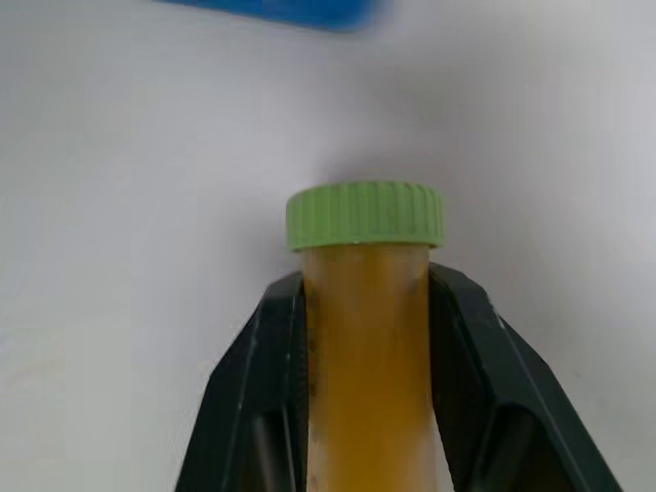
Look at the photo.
Q1. Give a pixel on the green cap, and its distance along the optical axis in millimeters. Write NOT_FOUND for anything that's not in the picture.
A1. (365,214), 76 mm

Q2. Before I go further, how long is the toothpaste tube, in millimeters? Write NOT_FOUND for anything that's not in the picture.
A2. NOT_FOUND

Q3. Depth estimate for the yellow-orange test tube, please. In millimeters, please. Write NOT_FOUND for anything that's not in the picture.
A3. Around 77 mm.

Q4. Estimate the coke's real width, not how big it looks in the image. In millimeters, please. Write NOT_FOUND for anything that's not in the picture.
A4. NOT_FOUND

